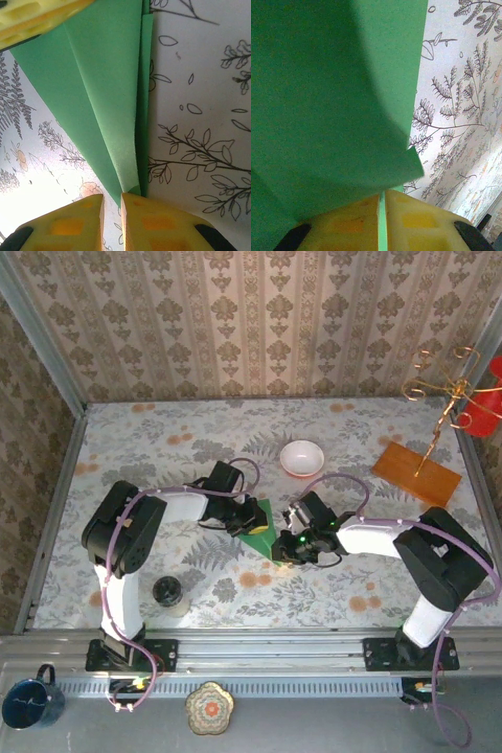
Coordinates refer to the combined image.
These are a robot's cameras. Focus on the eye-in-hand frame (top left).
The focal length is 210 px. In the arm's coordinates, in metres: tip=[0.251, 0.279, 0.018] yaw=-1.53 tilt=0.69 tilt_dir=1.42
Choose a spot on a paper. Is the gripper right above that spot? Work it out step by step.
Paper: pixel (103, 78)
Going straight down, the gripper lands at: (119, 197)
Offset right in the image ~ -0.005 m
Offset up in the image ~ 0.055 m
Image right, in the arm's axes = (cos(yaw), sin(yaw)) = (cos(-1.53), sin(-1.53)) = (0.041, -0.999)
Image up, in the arm's axes = (-sin(yaw), cos(yaw)) = (0.999, 0.041)
Move = offset right * image right + offset up * image up = -0.005 * (0.041, -0.999) + 0.055 * (0.999, 0.041) = (0.055, 0.007) m
Target = tip + move = (0.251, 0.279) + (0.055, 0.007) = (0.306, 0.286) m
Distance to move = sqrt(0.055**2 + 0.007**2) = 0.055 m
Lined up (within 0.02 m)? 0.055 >= 0.02, so no
